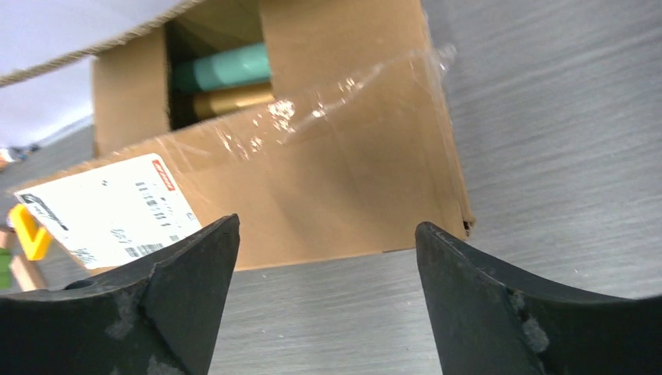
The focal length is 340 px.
how far r the fingers from the cardboard box at column 329, row 163
Reply in plain English. -> 3.3 centimeters, roughly.
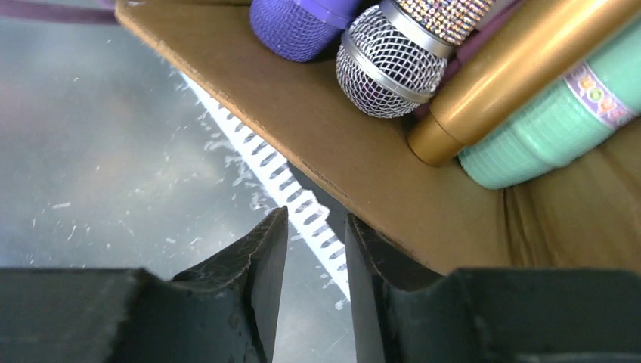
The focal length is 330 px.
how far r the fingers from the silver-glitter microphone at column 399, row 41
Reply in plain English. -> 8.5 centimeters, roughly.
